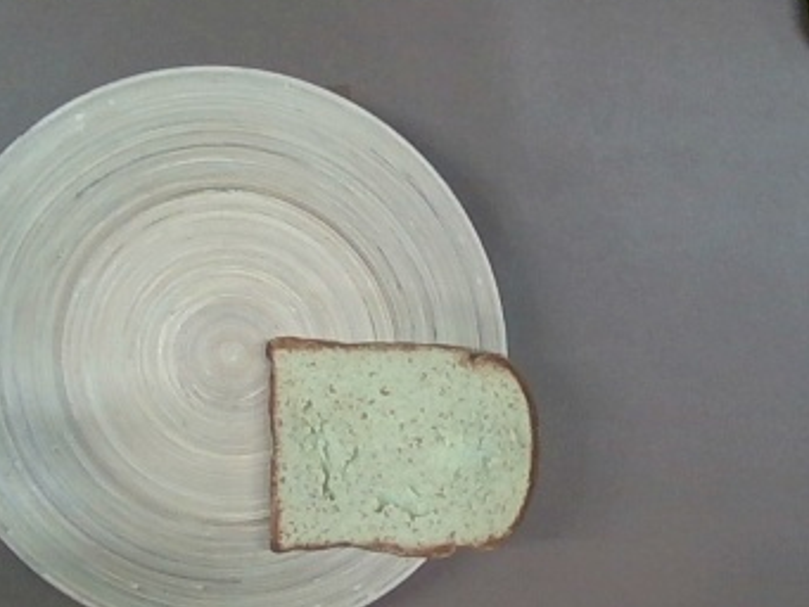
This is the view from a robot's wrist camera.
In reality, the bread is 14.0cm wide.
